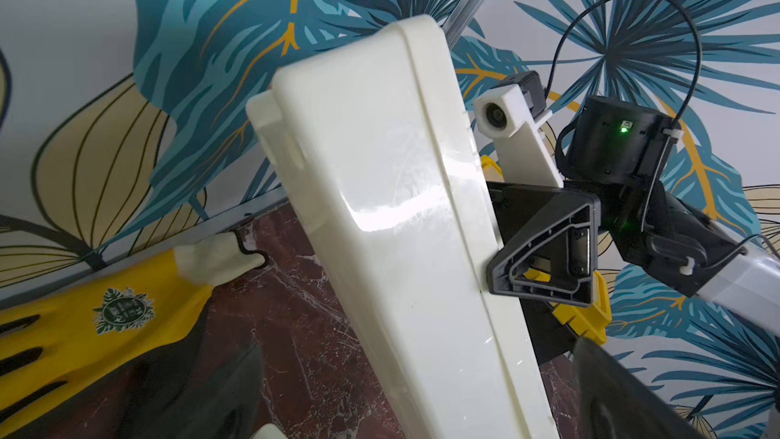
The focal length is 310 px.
**Tell me whether the yellow glove sits left of the fingers. Return a boolean.**
true

**What is the remaining forward travel for the fingers to reach the yellow glove? Use a full sentence.**
The along-axis distance from the fingertips to the yellow glove works out to 4.2 inches.

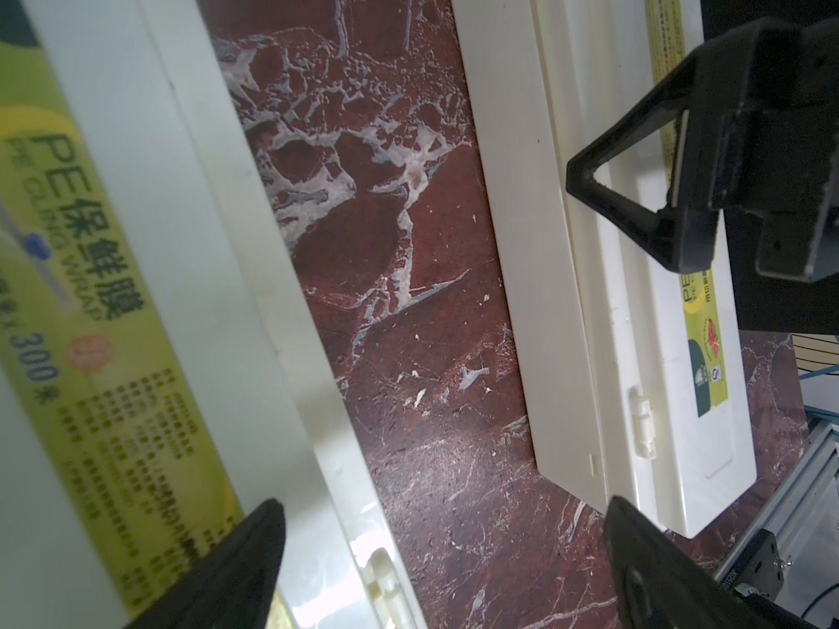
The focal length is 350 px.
**Tell me whether the label at pixel column 33, row 239 sits left of the fingers. Return a boolean.**
true

**What is the remaining forward travel for the fingers to reach the label at pixel column 33, row 239? Use a full sentence.**
The along-axis distance from the fingertips to the label at pixel column 33, row 239 works out to 0.7 inches.

